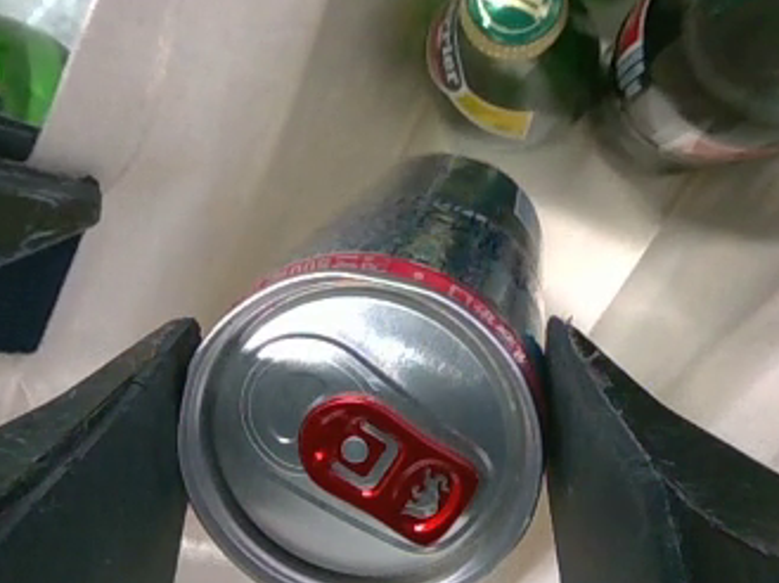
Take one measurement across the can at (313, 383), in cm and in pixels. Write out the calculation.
Real size ≈ 4.9 cm
Edge pixels: (188, 383), (541, 383)
Size in pixels = 541 - 188 = 353 px
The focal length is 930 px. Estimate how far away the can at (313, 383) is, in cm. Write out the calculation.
Distance = focal length * real size / size in pixels = 930 * 4.9 / 353 = 12.9 cm
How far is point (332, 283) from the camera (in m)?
0.13
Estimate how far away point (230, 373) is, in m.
0.13
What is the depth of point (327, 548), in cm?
13.2
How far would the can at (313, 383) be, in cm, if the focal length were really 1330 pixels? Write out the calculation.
Distance = focal length * real size / size in pixels = 1330 * 4.9 / 353 = 18.5 cm
